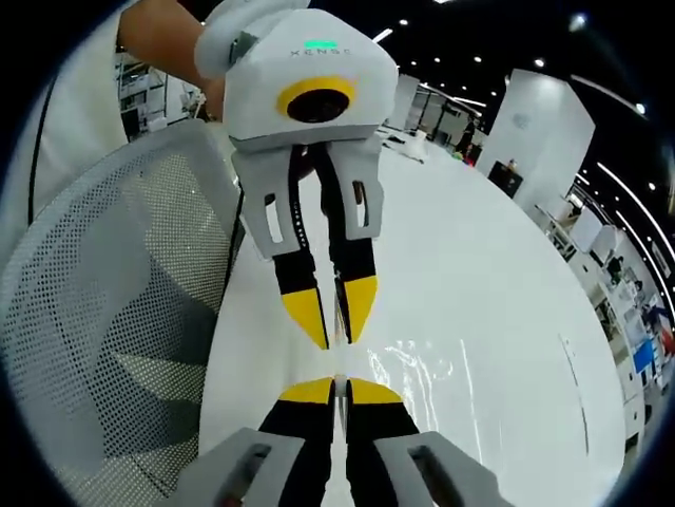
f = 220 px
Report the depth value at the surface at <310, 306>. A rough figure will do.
around 13 centimetres
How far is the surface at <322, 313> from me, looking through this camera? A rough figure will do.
around 13 centimetres
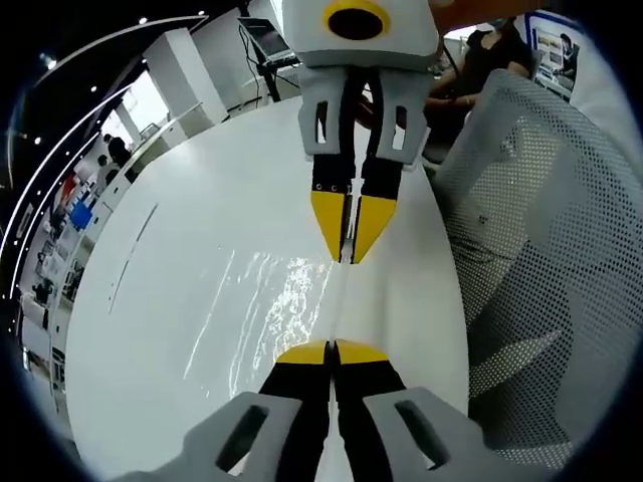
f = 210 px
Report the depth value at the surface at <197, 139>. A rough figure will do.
around 65 centimetres
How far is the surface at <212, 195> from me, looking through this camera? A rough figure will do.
around 33 centimetres
